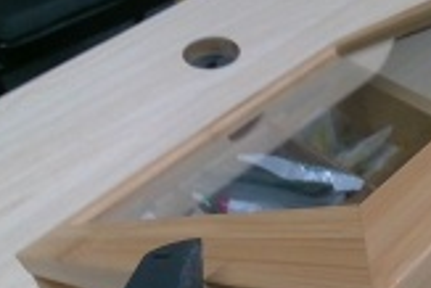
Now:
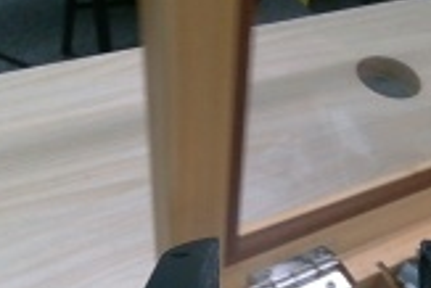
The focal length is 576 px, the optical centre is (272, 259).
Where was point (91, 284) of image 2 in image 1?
[0, 285]
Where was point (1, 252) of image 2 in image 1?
out of view
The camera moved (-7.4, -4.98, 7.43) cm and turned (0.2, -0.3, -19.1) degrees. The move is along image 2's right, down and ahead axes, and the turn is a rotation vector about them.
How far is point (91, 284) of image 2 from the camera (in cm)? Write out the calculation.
Same point in image 1: (0, 285)
Lens distortion: small
Without the rotation = (0, 285) rotated by (-0.2, 0.3, 19.1) degrees = (10, 197)
Shift in y = 197 - 284 = -87 px
Pixels from centre = 197 - 259 = -62 px
Depth = (focal length · move down - pixels from centre · move ahead) / shift = (576 · (-4.98) - (-62) · 7.43) / (-87) = (-2868.48 - (-460.66)) / (-87) = -2407.82 / (-87) = 27.7 cm
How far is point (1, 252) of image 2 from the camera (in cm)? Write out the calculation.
Same point in image 1: out of view, so can't triangulate
Depth by eye ≈ 27.8 cm
